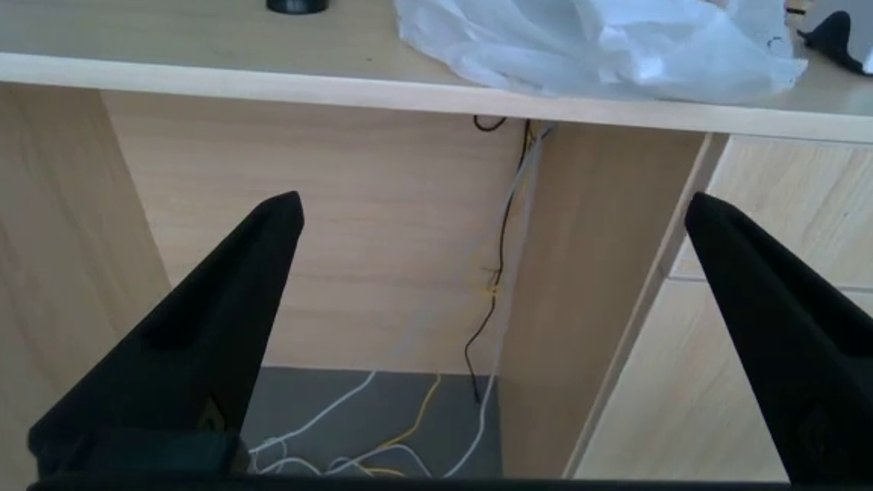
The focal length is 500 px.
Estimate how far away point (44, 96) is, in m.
0.690
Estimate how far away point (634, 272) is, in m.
0.467
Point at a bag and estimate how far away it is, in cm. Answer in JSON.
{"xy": [541, 26], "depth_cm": 27.5}
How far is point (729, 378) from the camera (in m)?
0.516
